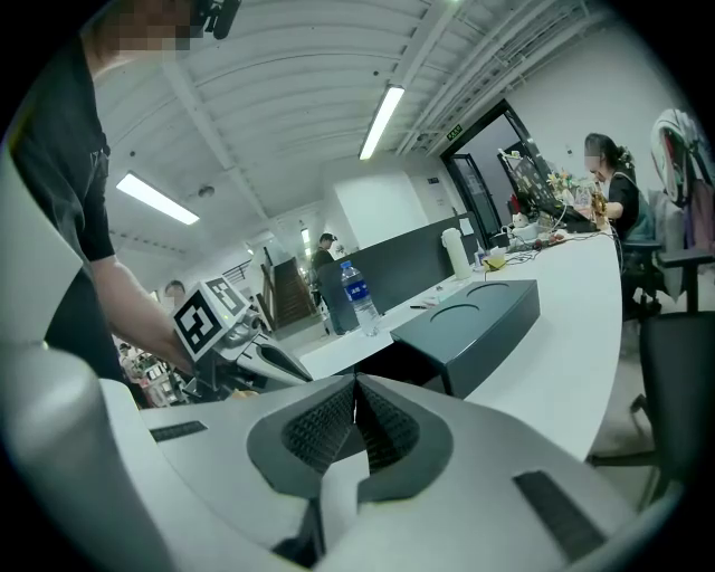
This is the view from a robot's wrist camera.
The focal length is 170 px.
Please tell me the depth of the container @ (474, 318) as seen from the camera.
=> 0.215 m
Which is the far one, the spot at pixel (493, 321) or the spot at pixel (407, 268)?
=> The spot at pixel (407, 268)
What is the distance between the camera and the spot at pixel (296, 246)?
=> 3.484 m
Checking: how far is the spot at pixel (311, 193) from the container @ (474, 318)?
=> 3.650 m
